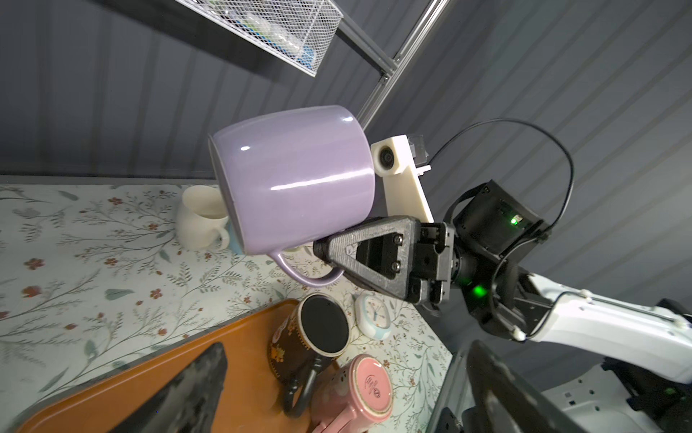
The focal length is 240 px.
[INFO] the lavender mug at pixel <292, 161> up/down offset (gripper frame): 2.1 inches up
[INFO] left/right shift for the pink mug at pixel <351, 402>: 0.4 inches to the right
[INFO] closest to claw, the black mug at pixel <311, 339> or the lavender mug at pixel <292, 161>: The lavender mug
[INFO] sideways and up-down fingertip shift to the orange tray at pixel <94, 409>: 11.1 inches to the left / 8.5 inches down
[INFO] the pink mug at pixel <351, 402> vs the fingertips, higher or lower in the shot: Lower
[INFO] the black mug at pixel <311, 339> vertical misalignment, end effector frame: 8.9 inches down
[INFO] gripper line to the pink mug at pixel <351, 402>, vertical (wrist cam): 11.0 inches down
